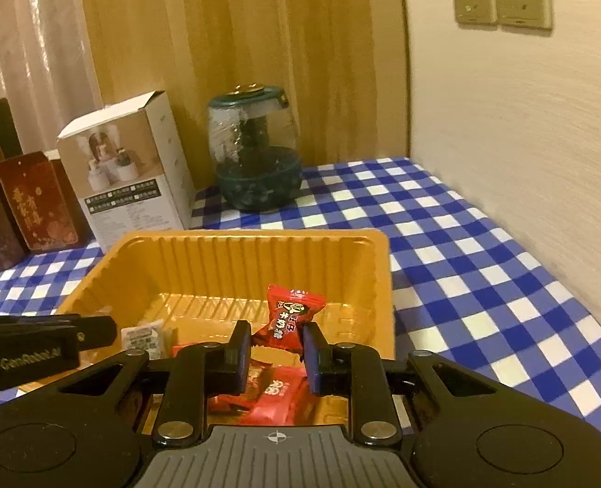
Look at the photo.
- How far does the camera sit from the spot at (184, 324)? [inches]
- Roughly 12.6 inches.
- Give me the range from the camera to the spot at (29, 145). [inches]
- Roughly 46.3 inches.
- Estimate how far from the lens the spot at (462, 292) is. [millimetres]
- Roughly 317 millimetres.
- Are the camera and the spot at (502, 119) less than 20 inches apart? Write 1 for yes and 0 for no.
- 1
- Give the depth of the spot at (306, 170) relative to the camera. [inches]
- Roughly 23.1 inches.
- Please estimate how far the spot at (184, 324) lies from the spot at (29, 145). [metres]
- Roughly 1.503 metres.
